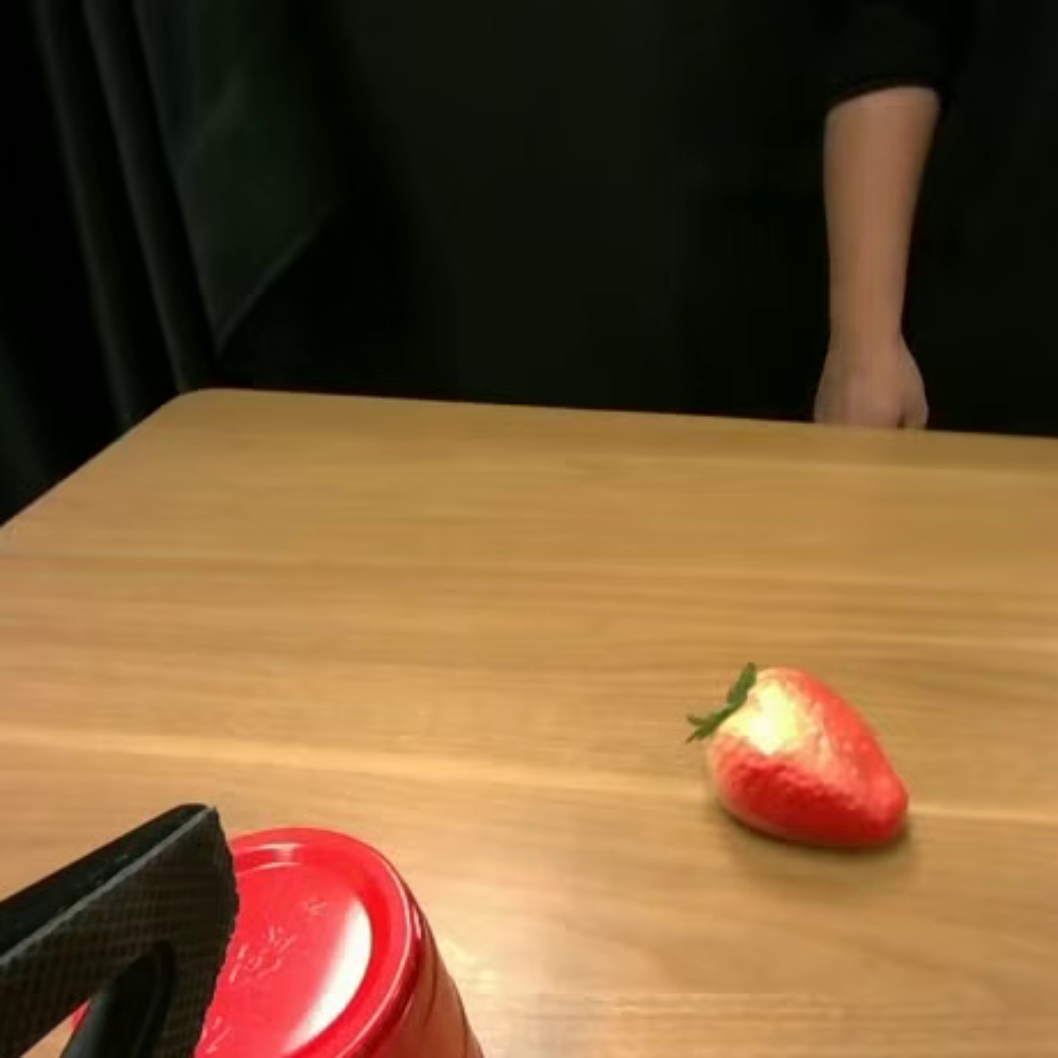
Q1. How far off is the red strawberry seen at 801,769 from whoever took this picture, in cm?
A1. I'd estimate 31.2 centimeters.

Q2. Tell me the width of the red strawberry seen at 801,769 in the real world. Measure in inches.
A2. Just about 2.9 inches.

